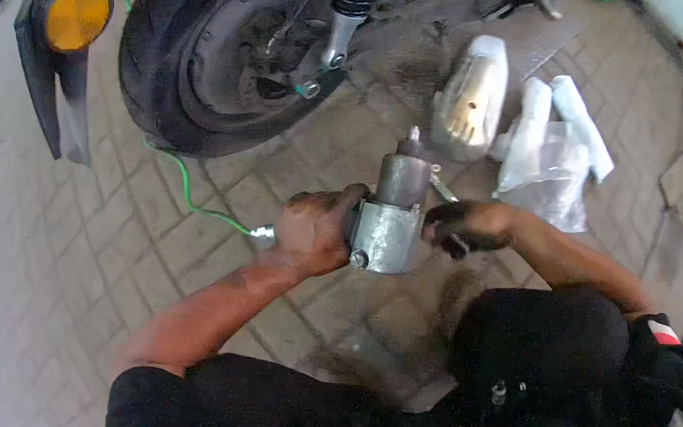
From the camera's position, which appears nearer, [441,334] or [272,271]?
[272,271]

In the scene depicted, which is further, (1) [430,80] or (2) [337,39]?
(1) [430,80]

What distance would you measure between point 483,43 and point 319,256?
2.614ft

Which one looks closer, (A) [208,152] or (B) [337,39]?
(B) [337,39]

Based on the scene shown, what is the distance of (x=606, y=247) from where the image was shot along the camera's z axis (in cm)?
64.1

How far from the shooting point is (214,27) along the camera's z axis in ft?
0.960

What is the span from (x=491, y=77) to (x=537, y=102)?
0.149 metres

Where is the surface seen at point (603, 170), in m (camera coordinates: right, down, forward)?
(0.808, -0.121, 0.644)

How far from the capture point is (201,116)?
407mm

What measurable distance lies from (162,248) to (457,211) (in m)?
0.658

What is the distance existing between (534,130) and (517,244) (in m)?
0.463

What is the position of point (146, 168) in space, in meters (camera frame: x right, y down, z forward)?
(-0.535, -0.113, 0.677)

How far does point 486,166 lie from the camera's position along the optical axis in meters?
0.665

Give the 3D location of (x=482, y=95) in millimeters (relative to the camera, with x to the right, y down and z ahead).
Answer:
(352, -295, 645)

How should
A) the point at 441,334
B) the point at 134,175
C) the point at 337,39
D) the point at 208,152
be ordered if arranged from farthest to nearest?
the point at 134,175
the point at 441,334
the point at 208,152
the point at 337,39

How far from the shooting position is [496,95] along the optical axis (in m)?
0.661

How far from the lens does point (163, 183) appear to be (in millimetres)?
661

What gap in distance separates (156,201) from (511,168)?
2.930 feet

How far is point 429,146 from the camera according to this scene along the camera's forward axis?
2.231 ft

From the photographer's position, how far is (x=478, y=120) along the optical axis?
627mm

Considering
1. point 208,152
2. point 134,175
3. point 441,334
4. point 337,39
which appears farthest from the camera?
point 134,175

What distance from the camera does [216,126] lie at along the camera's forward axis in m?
0.449

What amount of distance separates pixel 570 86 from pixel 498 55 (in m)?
0.274
